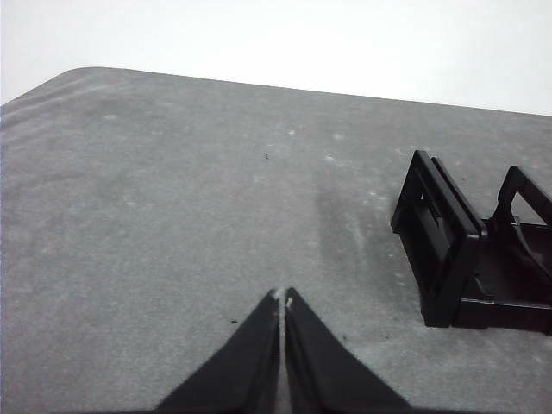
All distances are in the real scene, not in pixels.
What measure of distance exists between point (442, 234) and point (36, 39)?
0.728m

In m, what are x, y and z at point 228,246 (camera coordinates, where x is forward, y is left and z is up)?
(0.324, 0.045, -0.032)

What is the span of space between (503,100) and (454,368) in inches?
23.84

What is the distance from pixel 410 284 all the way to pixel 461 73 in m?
0.511

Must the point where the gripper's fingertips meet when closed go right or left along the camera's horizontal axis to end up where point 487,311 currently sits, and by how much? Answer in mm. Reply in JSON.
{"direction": "right", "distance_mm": 138}

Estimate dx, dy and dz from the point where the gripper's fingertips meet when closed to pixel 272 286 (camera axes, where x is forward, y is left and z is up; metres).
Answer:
(0.166, 0.009, -0.029)

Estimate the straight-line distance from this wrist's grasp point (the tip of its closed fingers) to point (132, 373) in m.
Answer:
0.146

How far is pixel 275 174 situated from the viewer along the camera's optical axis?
0.434 meters

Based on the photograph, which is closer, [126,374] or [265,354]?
[265,354]

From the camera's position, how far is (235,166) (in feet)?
1.444

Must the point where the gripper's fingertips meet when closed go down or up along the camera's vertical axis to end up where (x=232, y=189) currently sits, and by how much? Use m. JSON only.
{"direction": "up", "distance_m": 0.048}

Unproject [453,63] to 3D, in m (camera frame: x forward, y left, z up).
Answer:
(0.665, -0.288, 0.244)

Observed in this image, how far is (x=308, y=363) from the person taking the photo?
8.0 centimetres

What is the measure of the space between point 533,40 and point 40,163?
2.408 feet

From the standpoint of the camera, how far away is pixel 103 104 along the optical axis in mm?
556

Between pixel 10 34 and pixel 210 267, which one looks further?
pixel 10 34

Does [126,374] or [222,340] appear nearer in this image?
[126,374]

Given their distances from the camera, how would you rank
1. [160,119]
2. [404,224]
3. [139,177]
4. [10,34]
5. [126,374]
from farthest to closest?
[10,34]
[160,119]
[139,177]
[404,224]
[126,374]

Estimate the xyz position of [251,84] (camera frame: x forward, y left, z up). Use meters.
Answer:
(0.701, 0.056, 0.219)

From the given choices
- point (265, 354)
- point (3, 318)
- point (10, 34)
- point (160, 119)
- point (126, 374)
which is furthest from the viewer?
point (10, 34)

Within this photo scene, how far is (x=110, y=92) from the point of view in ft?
1.968

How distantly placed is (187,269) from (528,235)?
0.298 meters

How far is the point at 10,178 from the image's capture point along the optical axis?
14.87 inches

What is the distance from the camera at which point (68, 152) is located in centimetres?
43.1

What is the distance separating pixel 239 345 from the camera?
87 mm

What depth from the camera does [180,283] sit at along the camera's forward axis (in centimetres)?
28.4

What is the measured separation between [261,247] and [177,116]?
0.990 feet
